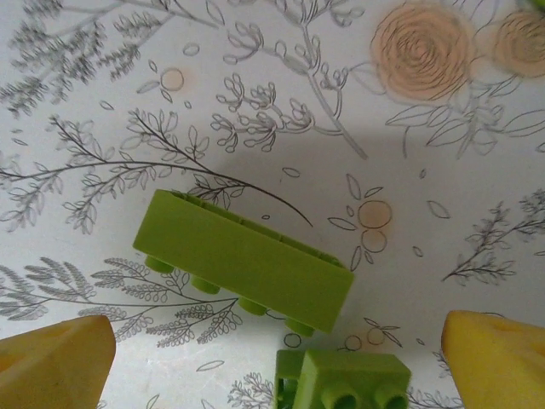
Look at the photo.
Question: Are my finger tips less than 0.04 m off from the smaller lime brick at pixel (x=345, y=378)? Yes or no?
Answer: Yes.

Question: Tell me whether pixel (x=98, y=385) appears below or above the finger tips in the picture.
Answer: Below.

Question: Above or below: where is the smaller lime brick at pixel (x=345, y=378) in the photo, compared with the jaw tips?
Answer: Below.

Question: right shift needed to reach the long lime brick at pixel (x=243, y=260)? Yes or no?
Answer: No.

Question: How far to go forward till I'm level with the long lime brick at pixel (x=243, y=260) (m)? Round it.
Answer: 0.01 m.

